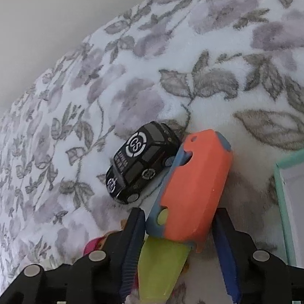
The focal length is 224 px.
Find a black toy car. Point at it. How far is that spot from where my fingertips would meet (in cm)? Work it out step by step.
Where the fingertips would meet: pixel (178, 216), depth ≈ 12.9 cm
Black toy car: pixel (141, 166), depth ≈ 15.6 cm
Ahead = object depth - fingertip depth = 15.6 - 12.9 = 2.7 cm
Right of the fingertips ≈ -2.5 cm
Down from the fingertips ≈ -2.8 cm
Straight-line distance = √(ahead² + right² + down²) = √(2.7² + (-2.5)² + (-2.8)²) = 4.6 cm
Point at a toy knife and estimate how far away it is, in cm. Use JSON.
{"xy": [194, 190], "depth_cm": 11.1}
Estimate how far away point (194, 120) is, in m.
0.168
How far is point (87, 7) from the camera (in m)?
0.296
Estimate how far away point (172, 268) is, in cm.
10.4
